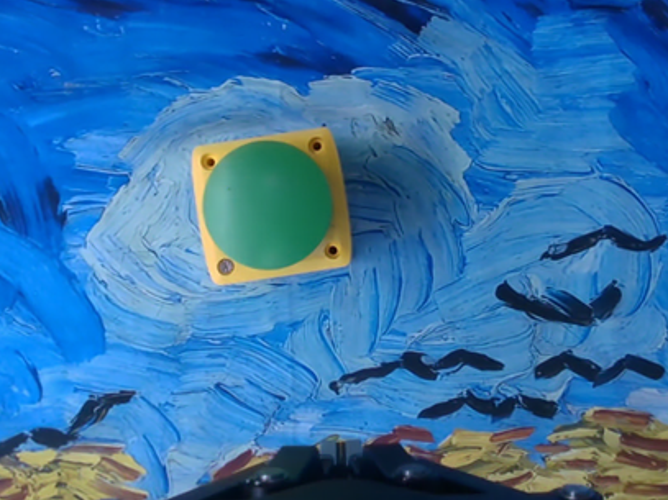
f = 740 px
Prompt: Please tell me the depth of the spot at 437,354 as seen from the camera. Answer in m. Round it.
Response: 0.42

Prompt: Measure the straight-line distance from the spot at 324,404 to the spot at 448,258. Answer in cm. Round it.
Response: 11

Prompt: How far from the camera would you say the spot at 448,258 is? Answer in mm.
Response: 425

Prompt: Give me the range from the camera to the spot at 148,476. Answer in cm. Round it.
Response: 43

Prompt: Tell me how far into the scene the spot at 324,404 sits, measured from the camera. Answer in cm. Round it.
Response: 43

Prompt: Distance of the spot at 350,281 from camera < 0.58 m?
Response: Yes.

